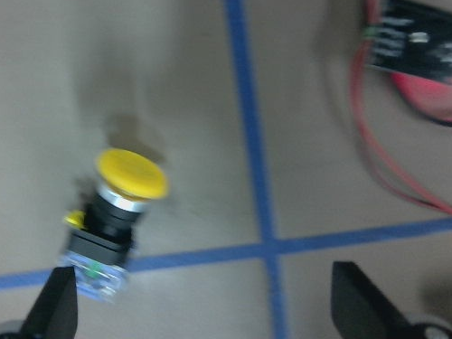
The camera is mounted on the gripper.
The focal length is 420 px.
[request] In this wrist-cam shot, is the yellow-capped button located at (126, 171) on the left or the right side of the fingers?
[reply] Should be left.
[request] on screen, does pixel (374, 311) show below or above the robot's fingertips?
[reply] In the photo, pixel (374, 311) is below the robot's fingertips.
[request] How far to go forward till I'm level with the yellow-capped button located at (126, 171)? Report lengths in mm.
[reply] Around 77 mm forward.
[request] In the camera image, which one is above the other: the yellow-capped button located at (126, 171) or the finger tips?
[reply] The yellow-capped button located at (126, 171) appears above the finger tips in the camera image.
